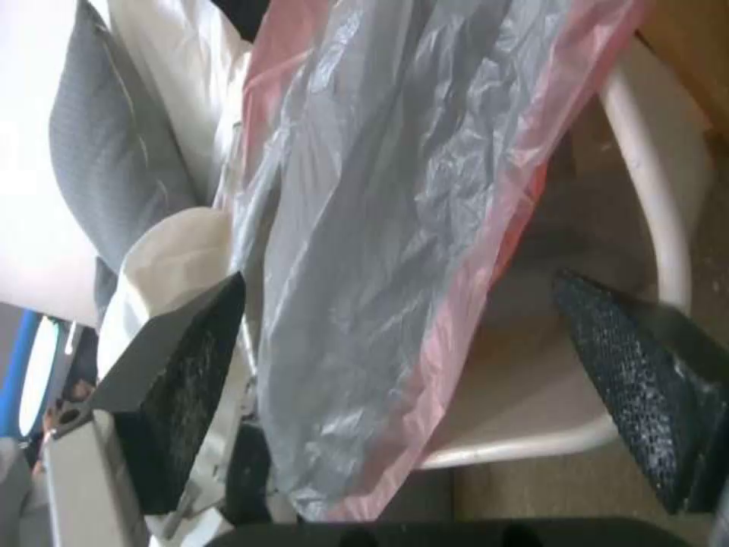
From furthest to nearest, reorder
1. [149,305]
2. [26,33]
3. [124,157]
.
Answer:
[26,33], [124,157], [149,305]

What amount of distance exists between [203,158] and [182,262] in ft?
1.09

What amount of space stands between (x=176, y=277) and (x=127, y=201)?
0.27 meters

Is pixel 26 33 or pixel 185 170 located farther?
pixel 26 33

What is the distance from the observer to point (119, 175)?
608 millimetres

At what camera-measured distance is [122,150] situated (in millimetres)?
609

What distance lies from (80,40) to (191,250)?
1.327 feet

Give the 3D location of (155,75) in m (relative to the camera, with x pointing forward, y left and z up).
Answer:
(0.670, 0.384, 0.272)

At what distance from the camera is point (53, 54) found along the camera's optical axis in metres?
0.95

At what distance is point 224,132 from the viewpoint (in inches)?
26.02

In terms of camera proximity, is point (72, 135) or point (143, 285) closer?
point (143, 285)

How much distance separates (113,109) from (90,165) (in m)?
0.08

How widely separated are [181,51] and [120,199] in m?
0.23

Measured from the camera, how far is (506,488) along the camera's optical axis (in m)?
0.62

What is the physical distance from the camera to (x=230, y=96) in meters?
0.66

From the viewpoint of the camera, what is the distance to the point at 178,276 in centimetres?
43.6

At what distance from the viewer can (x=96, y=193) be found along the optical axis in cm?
62.8

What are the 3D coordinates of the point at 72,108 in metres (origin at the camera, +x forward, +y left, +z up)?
(0.619, 0.495, 0.210)

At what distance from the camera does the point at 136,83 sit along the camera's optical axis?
2.137 feet

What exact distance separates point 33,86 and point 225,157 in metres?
0.83

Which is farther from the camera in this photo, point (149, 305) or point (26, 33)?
point (26, 33)

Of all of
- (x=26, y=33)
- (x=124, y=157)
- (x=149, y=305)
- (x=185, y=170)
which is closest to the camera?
(x=149, y=305)

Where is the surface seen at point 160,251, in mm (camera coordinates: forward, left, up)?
(438, 244, 20)
